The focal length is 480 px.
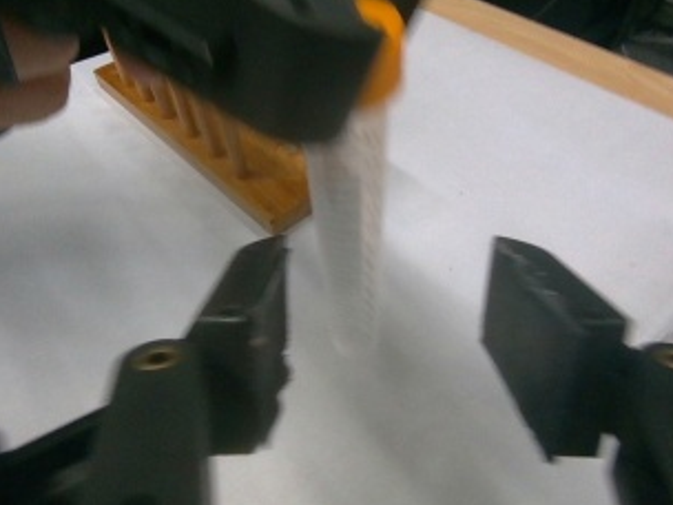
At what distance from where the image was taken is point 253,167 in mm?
309

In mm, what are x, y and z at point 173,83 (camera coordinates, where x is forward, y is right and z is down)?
(77, -26, -27)

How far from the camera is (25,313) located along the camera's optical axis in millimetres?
259

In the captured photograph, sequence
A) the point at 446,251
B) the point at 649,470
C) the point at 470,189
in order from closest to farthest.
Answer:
the point at 649,470
the point at 446,251
the point at 470,189

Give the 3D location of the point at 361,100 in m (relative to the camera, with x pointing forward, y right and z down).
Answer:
(0.076, 0.004, -0.024)

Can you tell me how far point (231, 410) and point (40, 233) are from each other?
10.95 inches

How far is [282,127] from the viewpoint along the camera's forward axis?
0.241ft

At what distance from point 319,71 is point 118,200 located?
0.286 metres

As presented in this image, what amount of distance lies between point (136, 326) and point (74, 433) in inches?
7.86

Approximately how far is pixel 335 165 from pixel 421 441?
155 mm

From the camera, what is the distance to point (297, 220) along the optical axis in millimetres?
293

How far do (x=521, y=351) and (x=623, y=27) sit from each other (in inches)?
68.72

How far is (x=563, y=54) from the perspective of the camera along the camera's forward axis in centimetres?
45.5

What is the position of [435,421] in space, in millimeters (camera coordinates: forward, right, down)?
(215, 44, 76)

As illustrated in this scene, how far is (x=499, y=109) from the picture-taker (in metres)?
0.367

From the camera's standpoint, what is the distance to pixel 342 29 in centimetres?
6.2

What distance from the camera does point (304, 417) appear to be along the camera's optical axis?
218 millimetres

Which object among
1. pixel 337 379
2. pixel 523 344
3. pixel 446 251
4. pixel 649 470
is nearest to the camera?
pixel 649 470

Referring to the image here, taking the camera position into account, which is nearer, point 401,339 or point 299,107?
point 299,107

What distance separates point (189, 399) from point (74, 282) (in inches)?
9.71

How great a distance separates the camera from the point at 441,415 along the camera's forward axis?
217mm

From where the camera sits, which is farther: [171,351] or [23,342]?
[23,342]

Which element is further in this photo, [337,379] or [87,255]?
[87,255]
